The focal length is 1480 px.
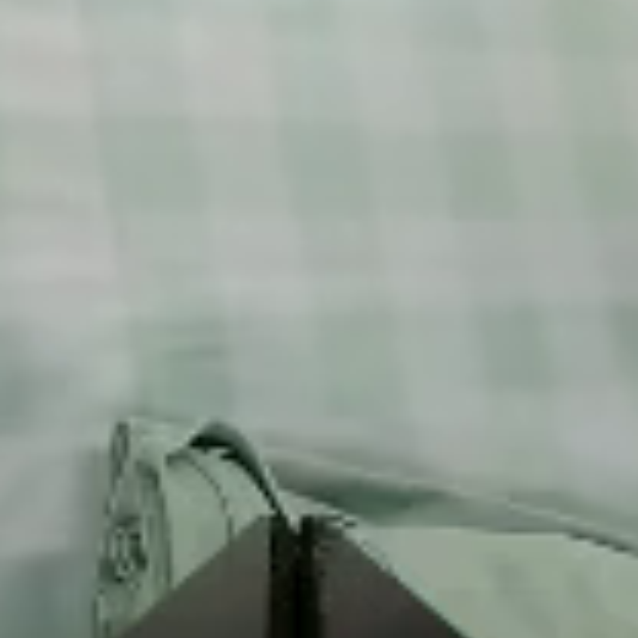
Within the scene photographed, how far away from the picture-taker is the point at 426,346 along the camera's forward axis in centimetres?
58.5

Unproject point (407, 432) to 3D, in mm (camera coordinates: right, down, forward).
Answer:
(34, 44, 569)

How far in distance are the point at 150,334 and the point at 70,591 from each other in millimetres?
95

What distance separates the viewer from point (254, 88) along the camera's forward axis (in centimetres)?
57.1

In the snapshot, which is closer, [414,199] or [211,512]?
[211,512]

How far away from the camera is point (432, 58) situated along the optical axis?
0.625 metres

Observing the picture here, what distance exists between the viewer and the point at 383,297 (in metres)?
0.579

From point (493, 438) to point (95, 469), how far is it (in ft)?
0.574

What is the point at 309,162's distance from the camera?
22.69 inches

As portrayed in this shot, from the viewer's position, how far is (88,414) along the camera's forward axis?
0.499 meters

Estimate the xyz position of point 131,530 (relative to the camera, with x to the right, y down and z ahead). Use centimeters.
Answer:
(-5.9, 6.6, 46.0)

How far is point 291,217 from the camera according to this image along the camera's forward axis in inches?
22.24

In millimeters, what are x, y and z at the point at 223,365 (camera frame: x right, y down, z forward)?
(-34, 17, 532)

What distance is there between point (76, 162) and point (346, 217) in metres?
0.114

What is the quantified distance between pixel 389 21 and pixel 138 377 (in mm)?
201

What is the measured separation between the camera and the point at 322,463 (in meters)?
0.544

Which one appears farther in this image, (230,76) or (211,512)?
(230,76)

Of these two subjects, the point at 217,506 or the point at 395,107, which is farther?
the point at 395,107

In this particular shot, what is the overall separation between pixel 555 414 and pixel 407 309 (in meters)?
0.081

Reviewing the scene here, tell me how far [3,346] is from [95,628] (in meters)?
0.098

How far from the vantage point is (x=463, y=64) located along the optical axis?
634 millimetres
